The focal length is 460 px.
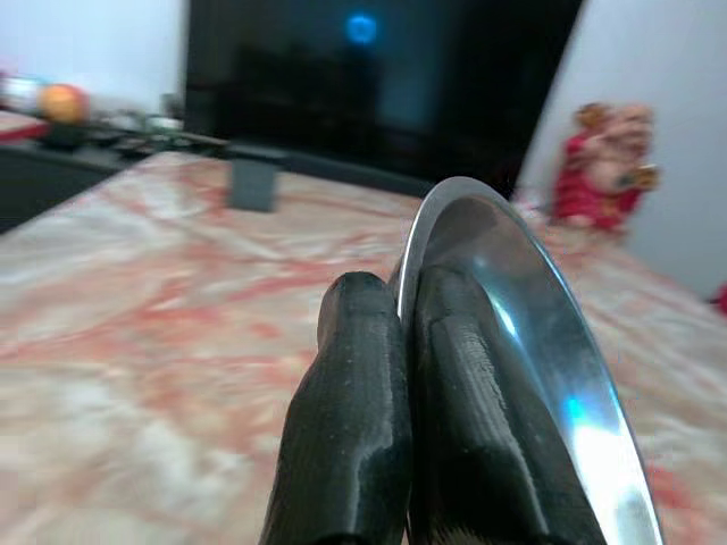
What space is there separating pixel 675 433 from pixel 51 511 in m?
0.421

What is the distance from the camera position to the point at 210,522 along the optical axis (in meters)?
0.219

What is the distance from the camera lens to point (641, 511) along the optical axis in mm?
187

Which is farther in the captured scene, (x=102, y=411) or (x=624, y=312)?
(x=624, y=312)

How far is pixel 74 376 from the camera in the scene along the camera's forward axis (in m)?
0.285

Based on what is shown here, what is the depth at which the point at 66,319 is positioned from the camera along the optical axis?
0.333m

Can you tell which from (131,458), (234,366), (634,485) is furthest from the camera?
(234,366)

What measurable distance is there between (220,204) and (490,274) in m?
0.495

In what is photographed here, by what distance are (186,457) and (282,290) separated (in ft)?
0.686

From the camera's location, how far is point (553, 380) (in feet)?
0.687

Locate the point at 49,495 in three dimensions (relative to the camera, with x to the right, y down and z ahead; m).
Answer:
(-0.149, 0.104, 0.215)

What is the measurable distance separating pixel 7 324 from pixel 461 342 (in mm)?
361

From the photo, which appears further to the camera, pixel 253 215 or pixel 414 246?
pixel 253 215

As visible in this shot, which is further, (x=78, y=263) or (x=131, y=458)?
(x=78, y=263)

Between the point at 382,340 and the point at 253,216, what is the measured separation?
56.0 centimetres

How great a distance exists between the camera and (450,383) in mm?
64

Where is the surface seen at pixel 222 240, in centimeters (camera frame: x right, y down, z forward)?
(-16.3, -3.6, 51.4)

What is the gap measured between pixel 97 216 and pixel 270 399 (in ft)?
1.114

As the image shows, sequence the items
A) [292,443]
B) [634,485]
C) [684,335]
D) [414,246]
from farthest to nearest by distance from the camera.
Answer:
[684,335] → [634,485] → [414,246] → [292,443]

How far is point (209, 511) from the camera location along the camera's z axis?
224mm

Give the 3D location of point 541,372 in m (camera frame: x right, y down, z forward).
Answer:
(0.078, 0.045, 0.208)

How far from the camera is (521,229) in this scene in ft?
0.650

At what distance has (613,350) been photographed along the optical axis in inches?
18.86
